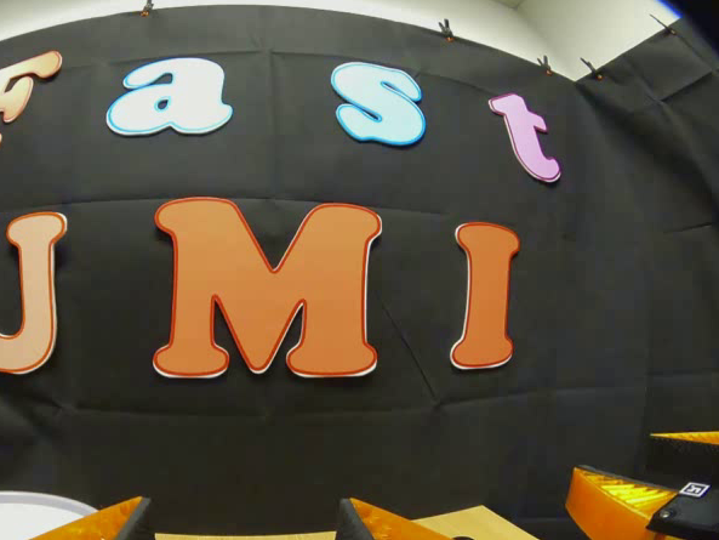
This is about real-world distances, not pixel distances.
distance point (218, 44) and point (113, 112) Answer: About 28.6 centimetres.
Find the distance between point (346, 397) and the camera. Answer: About 64.3 centimetres.
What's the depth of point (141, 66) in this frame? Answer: About 61.7 centimetres.
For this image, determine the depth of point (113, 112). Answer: About 58.4 centimetres.
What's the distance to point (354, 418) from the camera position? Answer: About 64.7 centimetres.
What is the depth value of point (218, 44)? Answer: About 67.1 centimetres.
